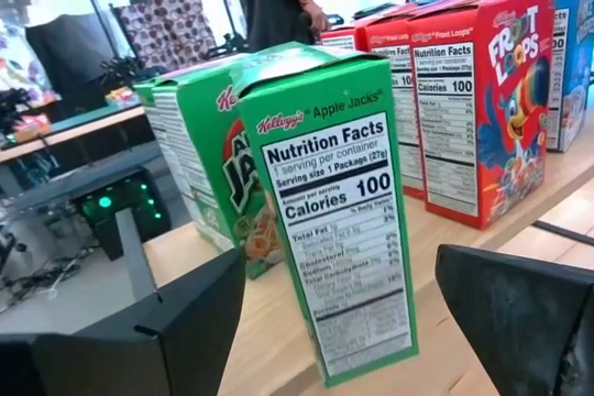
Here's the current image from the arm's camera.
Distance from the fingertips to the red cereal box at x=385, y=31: seventeen centimetres.
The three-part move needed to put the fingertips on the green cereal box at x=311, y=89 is one centimetre left, five centimetres up and one centimetre forward.
